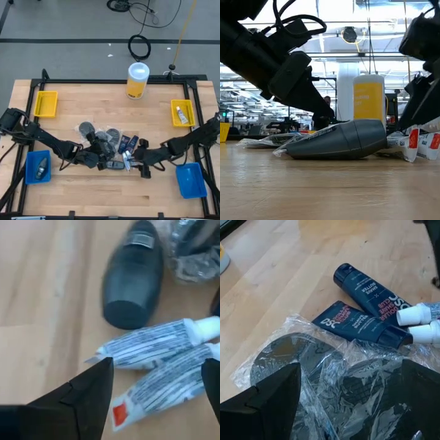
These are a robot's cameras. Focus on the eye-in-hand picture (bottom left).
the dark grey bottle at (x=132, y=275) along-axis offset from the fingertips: 4.3 cm
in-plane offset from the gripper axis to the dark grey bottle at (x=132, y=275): left by 1.4 cm; up by 4.4 cm
